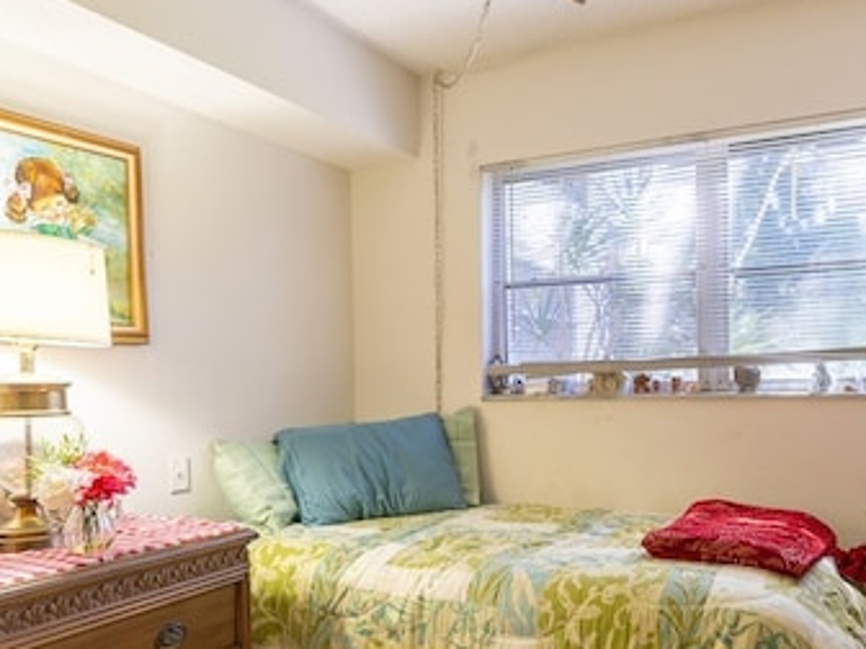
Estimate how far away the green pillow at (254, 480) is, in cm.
241.8
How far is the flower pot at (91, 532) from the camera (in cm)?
162.1
